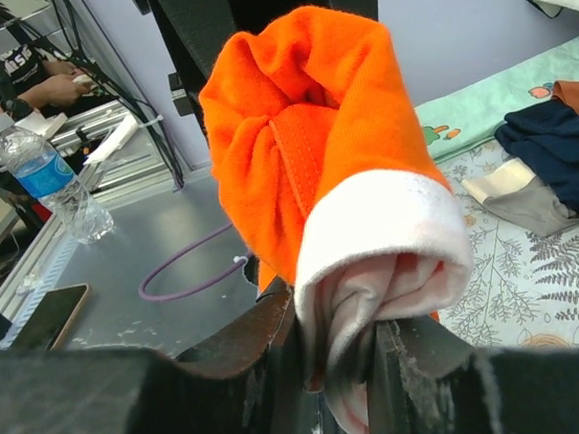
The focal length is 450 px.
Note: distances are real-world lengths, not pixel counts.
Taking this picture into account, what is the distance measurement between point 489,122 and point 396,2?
230mm

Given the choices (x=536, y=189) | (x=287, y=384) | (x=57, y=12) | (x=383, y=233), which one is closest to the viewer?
(x=383, y=233)

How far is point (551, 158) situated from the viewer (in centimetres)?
42.9

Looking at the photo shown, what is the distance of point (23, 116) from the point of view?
4.070 ft

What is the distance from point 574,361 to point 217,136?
0.313 feet

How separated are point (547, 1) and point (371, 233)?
68.4cm

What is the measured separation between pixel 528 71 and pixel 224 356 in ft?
2.246

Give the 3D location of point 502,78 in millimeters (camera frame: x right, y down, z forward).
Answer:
(309, -201, 625)

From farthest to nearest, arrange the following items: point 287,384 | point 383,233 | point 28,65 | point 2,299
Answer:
point 28,65 → point 2,299 → point 287,384 → point 383,233

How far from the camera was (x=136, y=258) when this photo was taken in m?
0.667

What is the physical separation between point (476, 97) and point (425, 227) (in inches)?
24.38

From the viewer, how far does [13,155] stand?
672mm

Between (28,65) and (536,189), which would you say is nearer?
(536,189)

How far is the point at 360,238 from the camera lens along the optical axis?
0.078 metres

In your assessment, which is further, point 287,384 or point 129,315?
point 129,315

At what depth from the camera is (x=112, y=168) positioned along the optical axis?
0.971 m

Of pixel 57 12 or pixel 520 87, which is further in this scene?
pixel 57 12

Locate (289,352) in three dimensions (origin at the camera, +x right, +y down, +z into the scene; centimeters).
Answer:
(0.0, 2.9, 9.6)

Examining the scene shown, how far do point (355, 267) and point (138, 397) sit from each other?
55 millimetres

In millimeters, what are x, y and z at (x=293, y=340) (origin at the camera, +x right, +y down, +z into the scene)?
(1, 28, 101)

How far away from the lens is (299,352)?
0.107 meters

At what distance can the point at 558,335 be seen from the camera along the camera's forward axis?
0.335m

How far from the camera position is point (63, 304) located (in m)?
0.628
